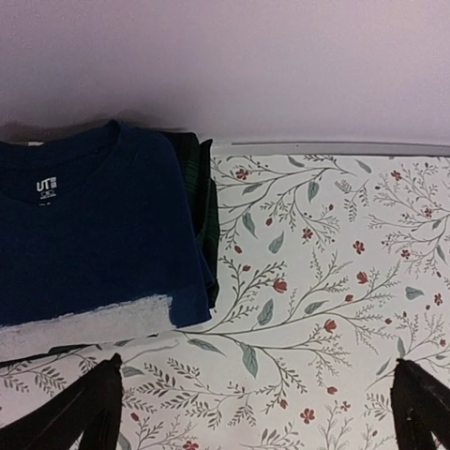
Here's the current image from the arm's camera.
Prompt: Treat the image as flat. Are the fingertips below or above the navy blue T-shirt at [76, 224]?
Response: The fingertips appear below the navy blue T-shirt at [76, 224] in the image.

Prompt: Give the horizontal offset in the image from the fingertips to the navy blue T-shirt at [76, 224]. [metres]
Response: 0.152 m to the left or so.

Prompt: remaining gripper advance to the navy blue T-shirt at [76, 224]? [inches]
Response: Still 6.0 in.

